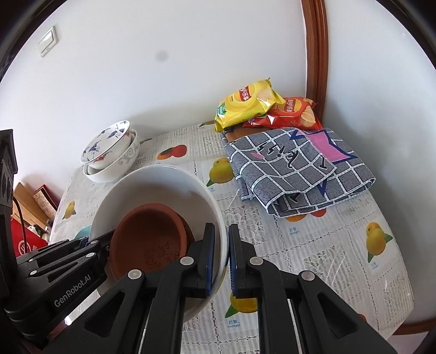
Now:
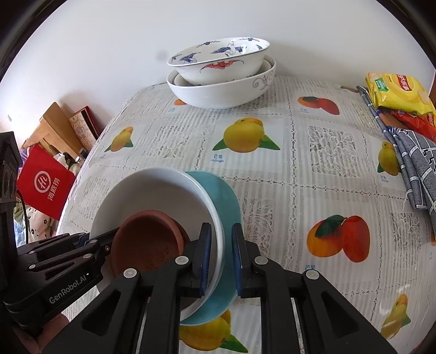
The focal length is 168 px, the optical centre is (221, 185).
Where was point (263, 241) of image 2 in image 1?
hidden
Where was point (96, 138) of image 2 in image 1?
[56, 210]
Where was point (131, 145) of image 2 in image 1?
[75, 213]
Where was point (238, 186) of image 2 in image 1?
hidden
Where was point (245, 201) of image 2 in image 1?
hidden
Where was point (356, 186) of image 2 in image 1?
hidden
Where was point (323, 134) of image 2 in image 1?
hidden
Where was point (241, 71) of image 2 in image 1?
[115, 155]
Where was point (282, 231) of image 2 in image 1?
hidden
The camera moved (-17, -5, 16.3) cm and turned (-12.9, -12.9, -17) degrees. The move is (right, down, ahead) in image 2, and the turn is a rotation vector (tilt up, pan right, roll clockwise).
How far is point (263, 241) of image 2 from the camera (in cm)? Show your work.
Same point in image 1: hidden, so can't triangulate
Depth by eye ≈ 15.6 cm
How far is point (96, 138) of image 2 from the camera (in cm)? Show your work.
Same point in image 1: (56, 210)
Lens distortion: too large to triangulate
Depth by eye ≈ 55.2 cm
